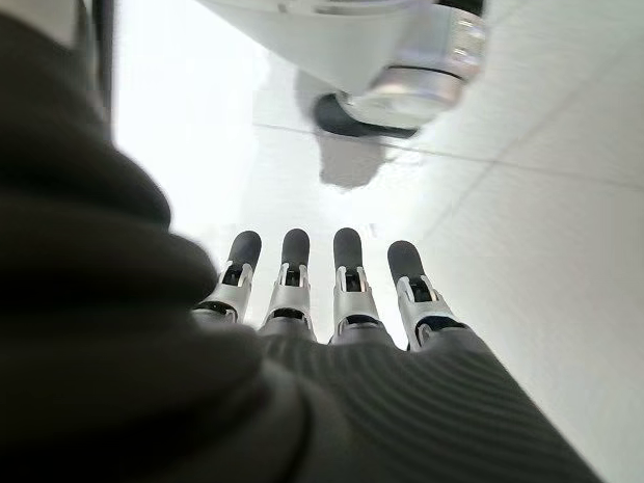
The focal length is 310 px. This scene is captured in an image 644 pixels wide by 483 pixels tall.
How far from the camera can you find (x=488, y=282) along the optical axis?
0.463m

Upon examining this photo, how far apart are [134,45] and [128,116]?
4.36 inches

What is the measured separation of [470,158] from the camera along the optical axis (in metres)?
0.438

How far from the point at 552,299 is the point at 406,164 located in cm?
27.1

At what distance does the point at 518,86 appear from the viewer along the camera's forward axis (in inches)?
16.21

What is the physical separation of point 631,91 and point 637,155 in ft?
0.248

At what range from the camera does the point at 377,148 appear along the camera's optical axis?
18.04 inches

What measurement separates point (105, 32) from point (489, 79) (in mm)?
573

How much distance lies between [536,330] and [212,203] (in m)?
0.524

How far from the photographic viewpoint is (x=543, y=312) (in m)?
0.457

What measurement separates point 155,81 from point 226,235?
0.900 feet

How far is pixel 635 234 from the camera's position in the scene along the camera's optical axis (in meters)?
0.419

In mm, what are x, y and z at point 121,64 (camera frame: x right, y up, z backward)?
(-330, 291, -476)

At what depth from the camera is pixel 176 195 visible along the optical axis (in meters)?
0.510

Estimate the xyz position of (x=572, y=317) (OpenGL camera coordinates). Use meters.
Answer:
(0.340, -0.104, -0.452)

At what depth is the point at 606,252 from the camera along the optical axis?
43.0 centimetres

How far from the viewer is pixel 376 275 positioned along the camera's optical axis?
492mm

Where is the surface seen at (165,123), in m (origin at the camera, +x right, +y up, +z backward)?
(-0.261, 0.198, -0.492)
